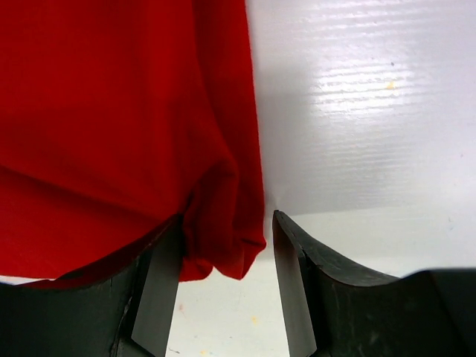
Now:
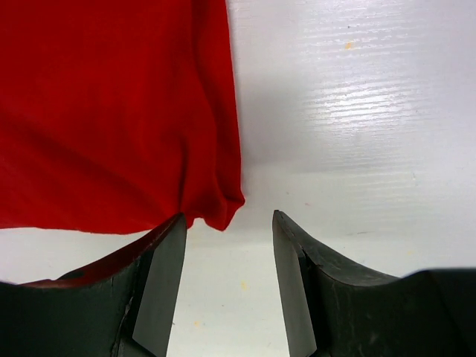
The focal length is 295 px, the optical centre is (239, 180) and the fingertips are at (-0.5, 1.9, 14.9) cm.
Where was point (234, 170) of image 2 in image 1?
[253, 212]
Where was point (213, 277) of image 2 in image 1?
[222, 314]
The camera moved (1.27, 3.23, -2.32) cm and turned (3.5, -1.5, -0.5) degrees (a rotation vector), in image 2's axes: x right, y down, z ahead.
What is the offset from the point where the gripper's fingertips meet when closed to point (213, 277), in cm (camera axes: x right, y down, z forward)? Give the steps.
In image 1: (222, 314)
Lens distortion: small
Without the rotation = (222, 314) rotated by (-3.5, 1.5, 0.5) degrees = (228, 336)
Parallax in y = 336 - 277 = 59 px
Pixels from centre = 336 - 180 = 156 px
Depth = (focal length * move down - pixels from centre * move ahead) / parallax = (295 * 3.23 - 156 * (-2.32)) / 59 = (952.85 - (-361.92)) / 59 = 1314.77 / 59 = 22.3 cm
Right of the camera = (x - centre x) * depth / focal length = (213 - 239) * 22.3 / 295 = -2.0 cm
Down from the camera = (y - centre y) * depth / focal length = (277 - 180) * 22.3 / 295 = 7.3 cm
Offset = (right, down, depth) - fingertips = (-2.0, 7.3, 22.3) - (-0.5, 1.9, 14.9) = (-1.5, 5.4, 7.4) cm
Would the fingertips close on that exact spot? no
